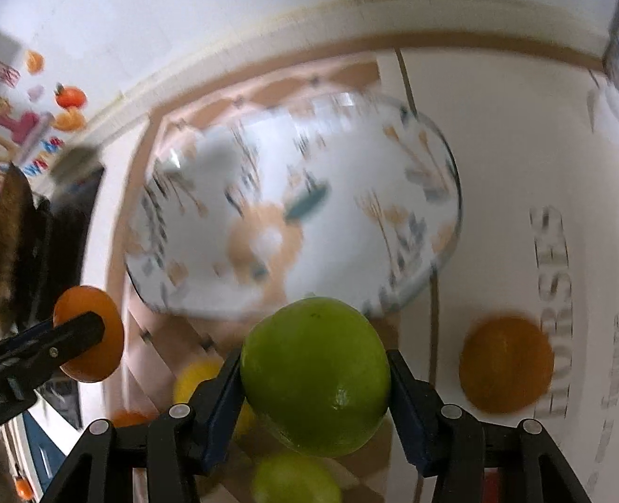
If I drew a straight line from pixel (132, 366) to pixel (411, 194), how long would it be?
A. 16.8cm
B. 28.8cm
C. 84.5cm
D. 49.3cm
B. 28.8cm
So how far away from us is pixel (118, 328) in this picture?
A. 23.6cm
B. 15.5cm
B. 15.5cm
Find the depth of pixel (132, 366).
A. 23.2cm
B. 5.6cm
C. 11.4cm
A. 23.2cm
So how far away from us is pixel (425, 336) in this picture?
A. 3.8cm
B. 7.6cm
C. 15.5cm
C. 15.5cm
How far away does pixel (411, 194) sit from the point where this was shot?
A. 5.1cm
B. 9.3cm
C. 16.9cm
C. 16.9cm
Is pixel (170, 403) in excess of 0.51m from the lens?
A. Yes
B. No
B. No
